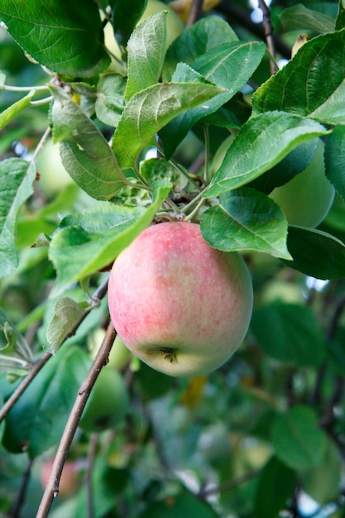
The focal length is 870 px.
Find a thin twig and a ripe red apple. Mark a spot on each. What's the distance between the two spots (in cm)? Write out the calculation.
Thin twig: pixel (74, 423), depth ≈ 45.9 cm
Ripe red apple: pixel (179, 299), depth ≈ 43.3 cm
Difference across the image ≈ 8.6 cm
Depth difference = 45.9 - 43.3 = 2.6 cm
Total distance = √(difference across the image² + depth difference²) = √(8.6² + 2.6²) = 9.0 cm
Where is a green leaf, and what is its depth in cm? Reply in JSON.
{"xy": [98, 237], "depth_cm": 41.3}
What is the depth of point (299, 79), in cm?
43.6
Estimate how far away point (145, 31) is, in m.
0.444
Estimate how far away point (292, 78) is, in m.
0.436
